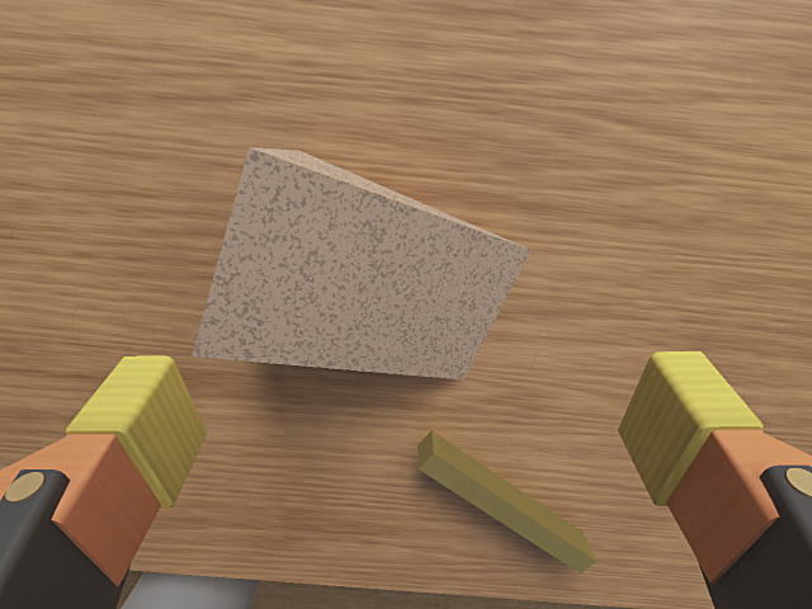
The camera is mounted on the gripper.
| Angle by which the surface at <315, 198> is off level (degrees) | 28 |
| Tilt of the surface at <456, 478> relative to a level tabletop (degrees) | 1 |
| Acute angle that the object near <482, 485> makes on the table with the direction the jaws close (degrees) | 39 |
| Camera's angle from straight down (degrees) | 19 |
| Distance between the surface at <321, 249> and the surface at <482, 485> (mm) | 160 |
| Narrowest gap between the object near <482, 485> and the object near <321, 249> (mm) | 37 |
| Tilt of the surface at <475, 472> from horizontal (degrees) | 89 |
